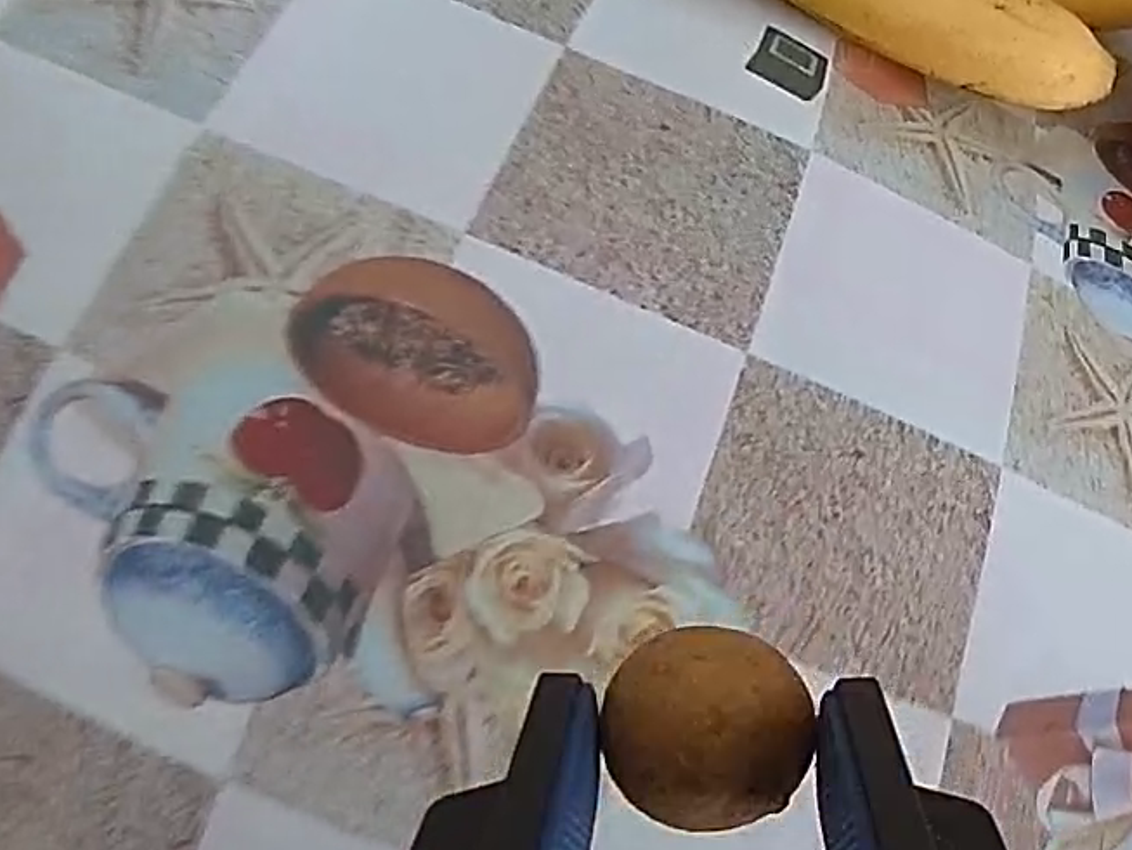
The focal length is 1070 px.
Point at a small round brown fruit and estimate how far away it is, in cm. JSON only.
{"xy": [708, 731], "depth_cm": 11.7}
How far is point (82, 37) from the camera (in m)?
0.211
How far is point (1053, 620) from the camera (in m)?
0.233
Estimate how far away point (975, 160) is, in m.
0.283
